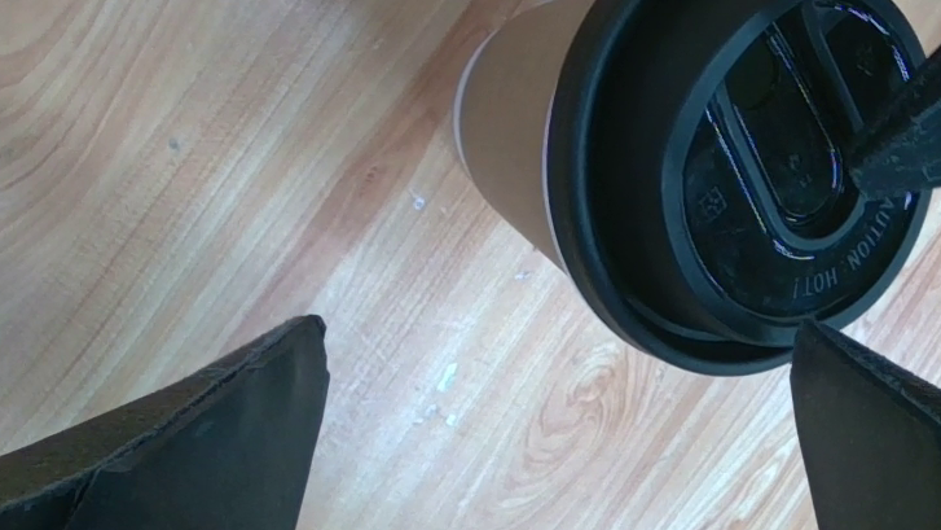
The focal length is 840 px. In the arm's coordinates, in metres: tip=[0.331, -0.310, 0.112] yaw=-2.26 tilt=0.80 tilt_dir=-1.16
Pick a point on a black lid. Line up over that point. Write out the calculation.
Black lid: pixel (742, 40)
Spot straight below the gripper: (410, 245)
Offset right in the picture ≈ 0.027 m
Offset up in the picture ≈ 0.053 m
Picture right, in the arm's axes = (cos(yaw), sin(yaw)) = (cos(-2.26), sin(-2.26)) = (-0.636, -0.772)
Picture up, in the arm's axes = (-sin(yaw), cos(yaw)) = (0.772, -0.636)
Move = offset right × picture right + offset up × picture up = 0.027 × (-0.636, -0.772) + 0.053 × (0.772, -0.636) = (0.024, -0.055) m
Target = tip + move = (0.331, -0.310) + (0.024, -0.055) = (0.355, -0.365) m
Distance to move = √(0.024² + (-0.055)²) = 0.060 m
Lined up to begin with (within 0.02 m)? 0.060 ≥ 0.02, so no
